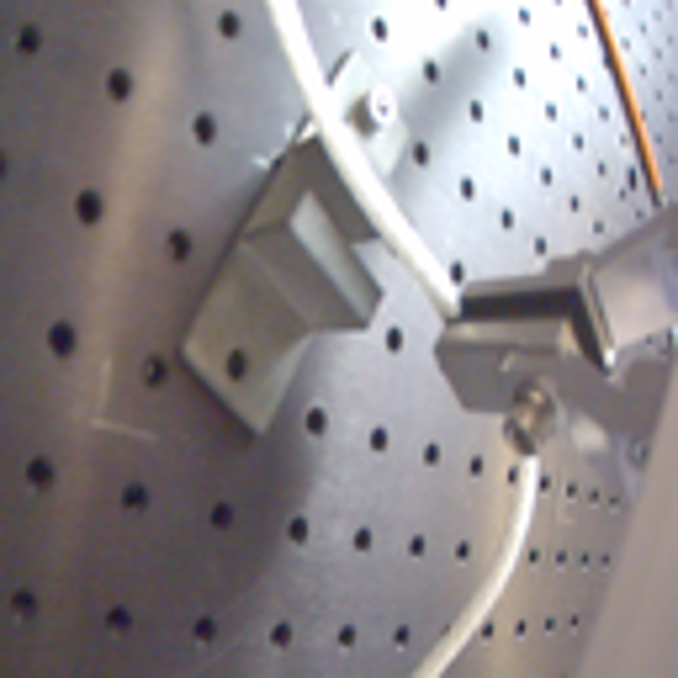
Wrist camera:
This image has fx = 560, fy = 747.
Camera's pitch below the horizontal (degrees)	55
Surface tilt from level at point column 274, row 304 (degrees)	3
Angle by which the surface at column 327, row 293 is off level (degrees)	87
